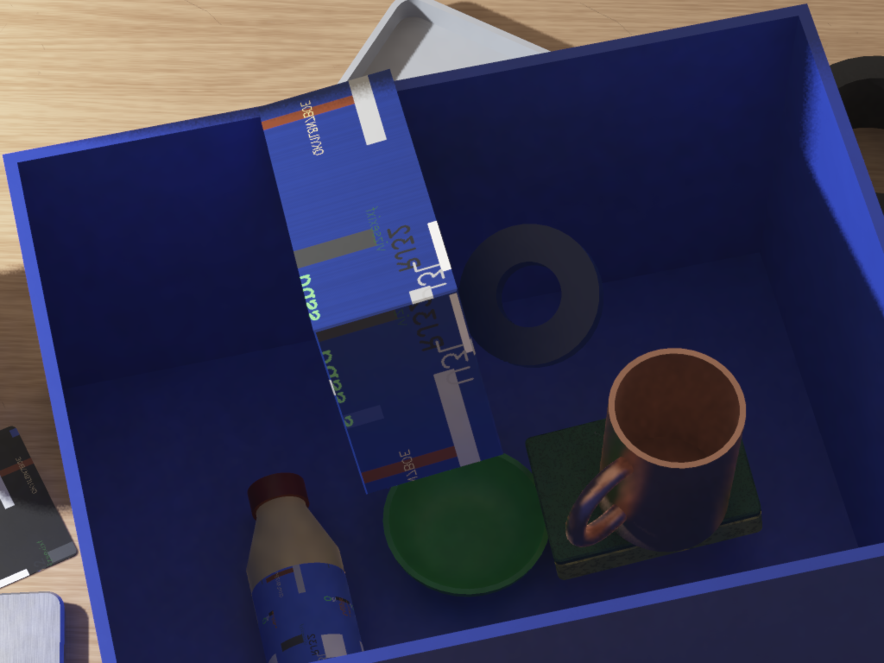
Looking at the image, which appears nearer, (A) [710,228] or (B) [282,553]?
(B) [282,553]

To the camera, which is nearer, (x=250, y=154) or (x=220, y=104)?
(x=250, y=154)

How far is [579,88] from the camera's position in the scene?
160.7cm

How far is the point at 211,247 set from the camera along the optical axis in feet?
5.422

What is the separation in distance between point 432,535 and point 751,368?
0.655 feet

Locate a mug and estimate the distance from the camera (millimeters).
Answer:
(668, 426), 1629 millimeters

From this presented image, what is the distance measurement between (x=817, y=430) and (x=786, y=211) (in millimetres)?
119

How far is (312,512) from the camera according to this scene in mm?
1700

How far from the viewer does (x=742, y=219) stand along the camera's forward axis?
5.742ft

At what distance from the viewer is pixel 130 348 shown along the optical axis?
1.718m

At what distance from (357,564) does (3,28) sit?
40.1cm

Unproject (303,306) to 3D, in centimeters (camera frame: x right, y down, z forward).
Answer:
(-7.3, -1.3, 172.2)

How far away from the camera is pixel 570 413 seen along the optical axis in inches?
68.14

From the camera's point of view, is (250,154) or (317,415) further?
(317,415)

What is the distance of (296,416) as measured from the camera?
1729 millimetres

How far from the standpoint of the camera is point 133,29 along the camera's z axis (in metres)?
1.863

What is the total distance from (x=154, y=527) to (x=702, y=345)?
1.017 feet

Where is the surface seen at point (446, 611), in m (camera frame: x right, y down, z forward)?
(0.002, 0.144, 1.670)
